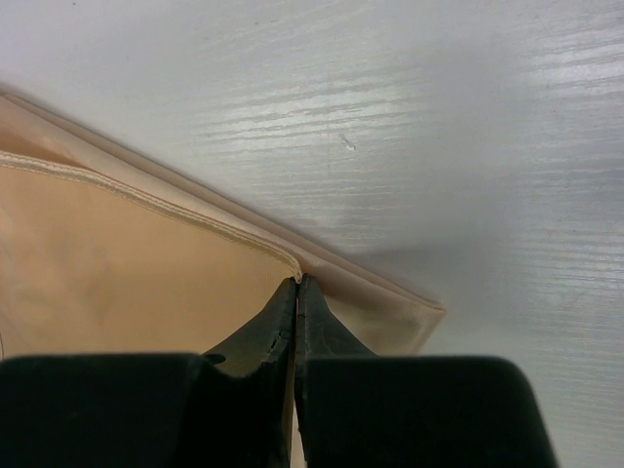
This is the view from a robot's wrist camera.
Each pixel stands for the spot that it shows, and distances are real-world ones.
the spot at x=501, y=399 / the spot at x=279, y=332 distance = 65 mm
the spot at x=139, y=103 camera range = 171 mm
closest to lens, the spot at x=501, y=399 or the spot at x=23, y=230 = the spot at x=501, y=399
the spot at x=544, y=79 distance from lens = 116 mm
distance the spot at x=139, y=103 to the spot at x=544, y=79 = 158 mm
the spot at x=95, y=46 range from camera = 170 mm
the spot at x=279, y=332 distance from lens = 91 mm
